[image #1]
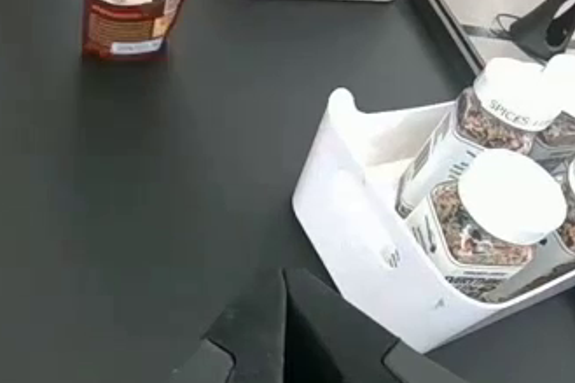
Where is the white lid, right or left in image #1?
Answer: right
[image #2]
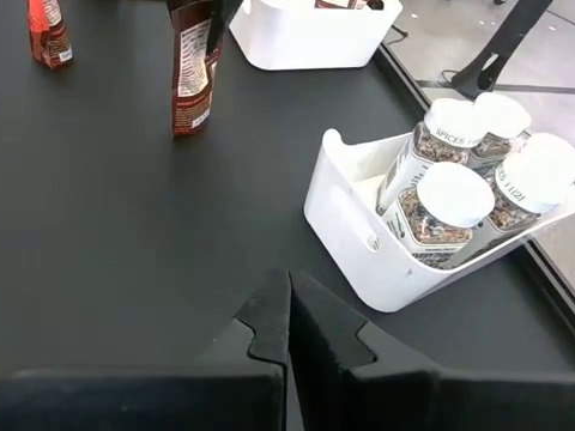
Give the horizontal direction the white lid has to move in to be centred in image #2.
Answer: left
